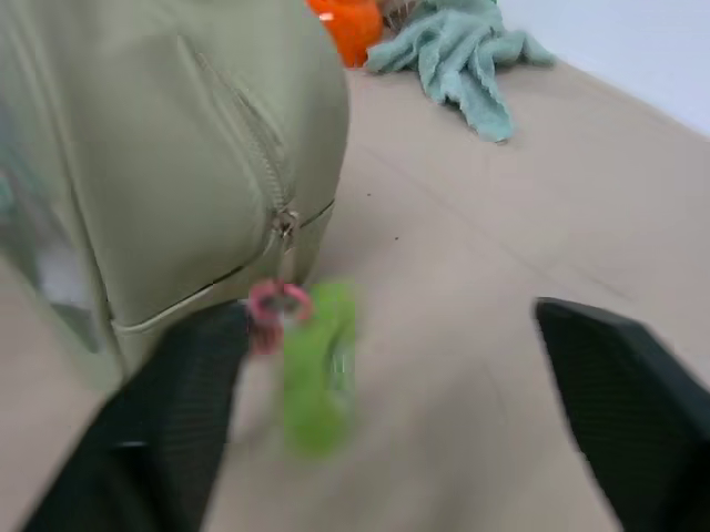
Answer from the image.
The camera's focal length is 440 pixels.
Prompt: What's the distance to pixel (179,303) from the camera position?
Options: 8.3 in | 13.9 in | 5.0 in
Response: 5.0 in

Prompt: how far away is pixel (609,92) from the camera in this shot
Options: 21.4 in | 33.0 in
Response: 21.4 in

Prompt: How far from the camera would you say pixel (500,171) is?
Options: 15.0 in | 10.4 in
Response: 15.0 in

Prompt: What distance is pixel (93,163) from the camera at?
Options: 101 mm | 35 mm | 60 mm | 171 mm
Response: 101 mm

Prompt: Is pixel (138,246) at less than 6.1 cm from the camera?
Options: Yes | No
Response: No

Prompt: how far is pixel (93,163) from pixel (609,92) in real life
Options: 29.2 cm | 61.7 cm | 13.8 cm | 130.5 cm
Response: 61.7 cm

